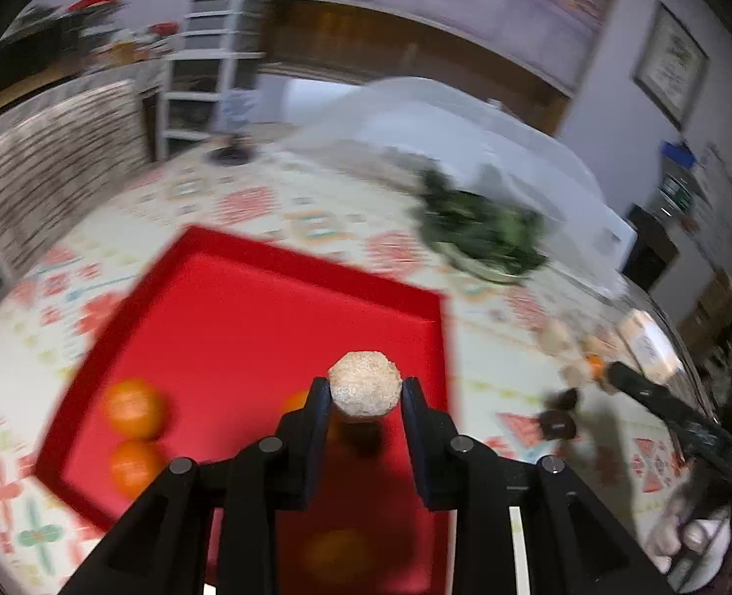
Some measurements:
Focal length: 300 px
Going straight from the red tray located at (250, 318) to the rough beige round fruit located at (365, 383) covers fourteen centimetres.
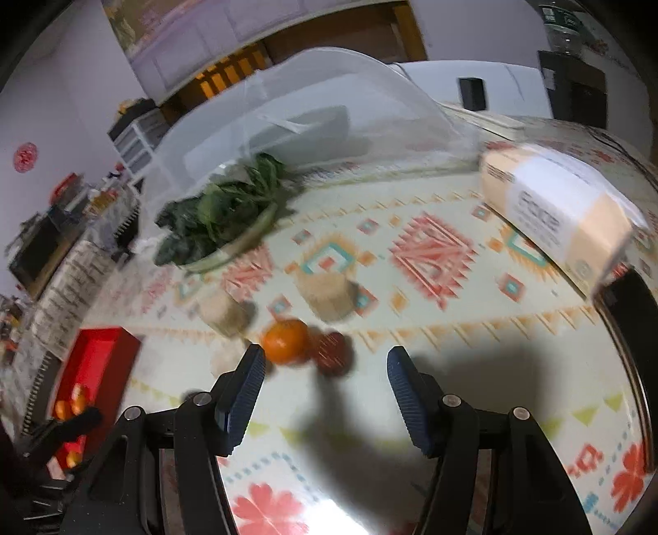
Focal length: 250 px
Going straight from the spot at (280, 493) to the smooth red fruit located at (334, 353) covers ten centimetres.
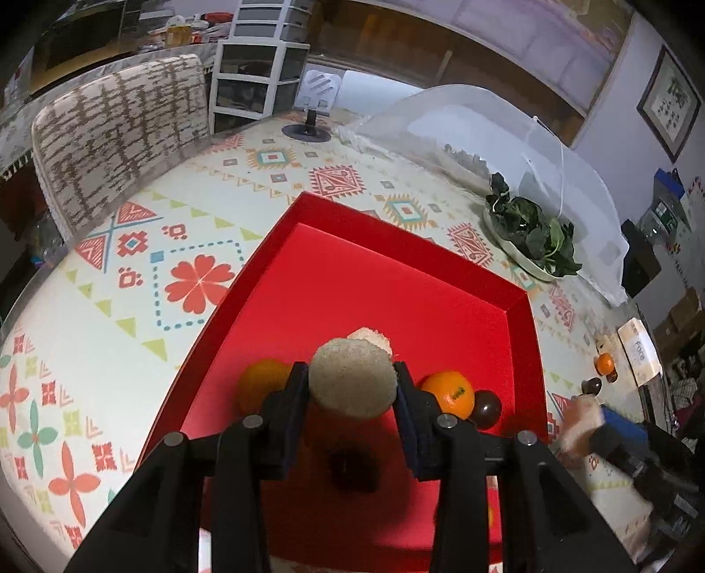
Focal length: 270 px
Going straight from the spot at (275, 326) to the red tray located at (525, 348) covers twenty-one centimetres.
